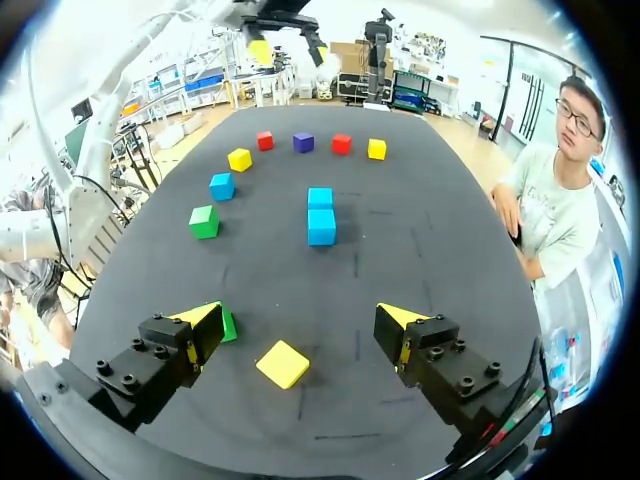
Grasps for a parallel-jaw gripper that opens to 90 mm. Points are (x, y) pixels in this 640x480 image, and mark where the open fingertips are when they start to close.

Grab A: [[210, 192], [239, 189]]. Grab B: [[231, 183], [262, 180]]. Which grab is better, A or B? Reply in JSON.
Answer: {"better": "A", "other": "finger_hits_object"}

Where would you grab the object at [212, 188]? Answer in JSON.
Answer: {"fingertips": [[204, 199], [244, 182]]}

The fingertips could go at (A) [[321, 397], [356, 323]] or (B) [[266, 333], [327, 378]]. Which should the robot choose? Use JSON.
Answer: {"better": "B", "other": "misses"}

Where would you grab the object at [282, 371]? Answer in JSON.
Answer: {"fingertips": [[263, 348], [311, 384]]}

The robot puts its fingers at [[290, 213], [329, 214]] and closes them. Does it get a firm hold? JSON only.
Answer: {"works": false, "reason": "misses"}

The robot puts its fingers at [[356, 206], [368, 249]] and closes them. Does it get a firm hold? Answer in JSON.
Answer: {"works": false, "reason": "misses"}

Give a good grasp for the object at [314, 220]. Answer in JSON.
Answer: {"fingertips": [[300, 232], [342, 232]]}

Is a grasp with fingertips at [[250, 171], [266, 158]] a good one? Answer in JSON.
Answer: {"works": false, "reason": "misses"}

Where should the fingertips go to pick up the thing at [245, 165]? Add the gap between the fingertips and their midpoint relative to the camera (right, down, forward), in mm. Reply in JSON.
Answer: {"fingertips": [[229, 169], [253, 159]], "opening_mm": 51, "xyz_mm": [-119, -126, 362]}

